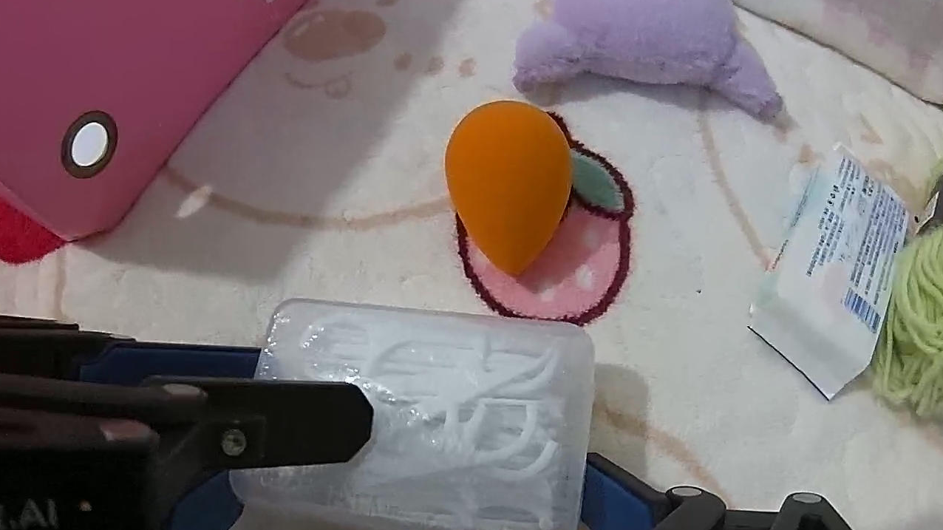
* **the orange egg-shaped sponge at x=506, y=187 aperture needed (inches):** 1.6
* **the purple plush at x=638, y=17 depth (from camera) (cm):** 15.0
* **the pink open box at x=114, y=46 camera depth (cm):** 15.3
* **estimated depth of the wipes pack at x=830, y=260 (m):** 0.133
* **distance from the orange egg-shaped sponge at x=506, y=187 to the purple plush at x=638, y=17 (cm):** 8.4
